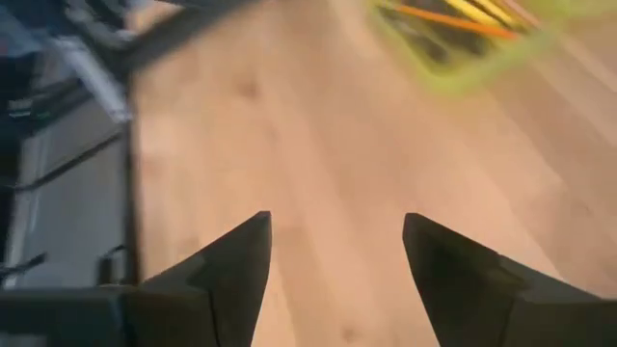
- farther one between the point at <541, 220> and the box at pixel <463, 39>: The box at pixel <463, 39>.
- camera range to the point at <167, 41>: 56.1 cm.
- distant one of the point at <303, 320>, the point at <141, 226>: The point at <141, 226>.
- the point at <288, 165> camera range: 38.3 cm.
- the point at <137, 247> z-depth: 42.4 cm.
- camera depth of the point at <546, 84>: 30.8 cm.
